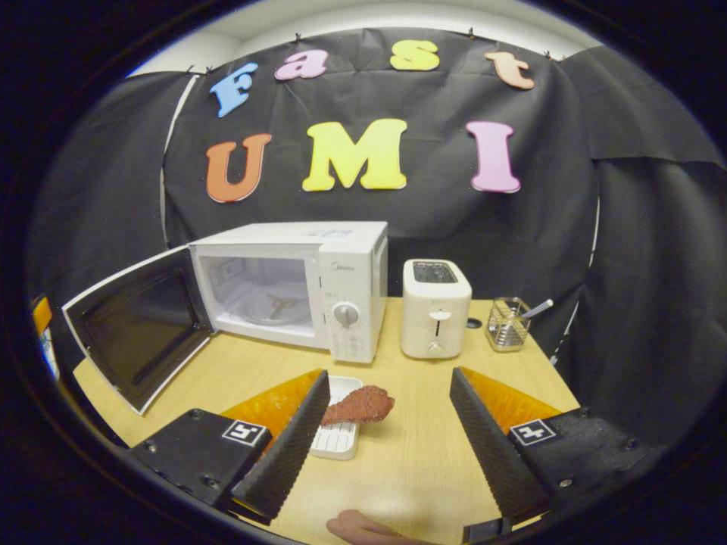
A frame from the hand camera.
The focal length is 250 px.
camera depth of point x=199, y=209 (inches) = 31.1
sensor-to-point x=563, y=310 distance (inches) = 27.4
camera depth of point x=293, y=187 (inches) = 32.1
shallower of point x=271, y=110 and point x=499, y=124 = point x=499, y=124
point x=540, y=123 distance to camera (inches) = 20.8
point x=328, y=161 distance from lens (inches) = 30.3
